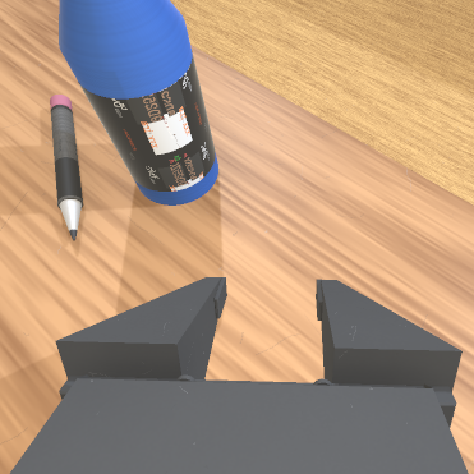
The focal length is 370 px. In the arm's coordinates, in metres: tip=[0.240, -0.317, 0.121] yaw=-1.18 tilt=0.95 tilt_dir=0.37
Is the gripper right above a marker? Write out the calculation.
Marker: pixel (67, 162)
Where the gripper would land if lowered straight down: (274, 325)
Error right in the picture ≈ -0.138 m
Error up in the picture ≈ 0.098 m
Picture right, in the arm's axes = (cos(yaw), sin(yaw)) = (cos(-1.18), sin(-1.18)) = (0.381, -0.925)
Picture up, in the arm's axes = (-sin(yaw), cos(yaw)) = (0.925, 0.381)
Move = error right × picture right + error up × picture up = -0.138 × (0.381, -0.925) + 0.098 × (0.925, 0.381) = (0.038, 0.165) m
Goal = tip + move = (0.240, -0.317) + (0.038, 0.165) = (0.278, -0.152) m
Distance to move = √(0.038² + 0.165²) = 0.169 m
Lined up (within 0.02 m)? 0.169 ≥ 0.02, so no
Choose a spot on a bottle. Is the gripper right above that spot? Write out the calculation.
Bottle: pixel (141, 84)
Where the gripper would land if lowered straight down: (274, 325)
Error right in the picture ≈ -0.060 m
Error up in the picture ≈ 0.078 m
Picture right, in the arm's axes = (cos(yaw), sin(yaw)) = (cos(-1.18), sin(-1.18)) = (0.381, -0.925)
Picture up, in the arm's axes = (-sin(yaw), cos(yaw)) = (0.925, 0.381)
Move = error right × picture right + error up × picture up = -0.060 × (0.381, -0.925) + 0.078 × (0.925, 0.381) = (0.049, 0.085) m
Goal = tip + move = (0.240, -0.317) + (0.049, 0.085) = (0.289, -0.232) m
Distance to move = √(0.049² + 0.085²) = 0.098 m
Lined up (within 0.02 m)? 0.098 ≥ 0.02, so no
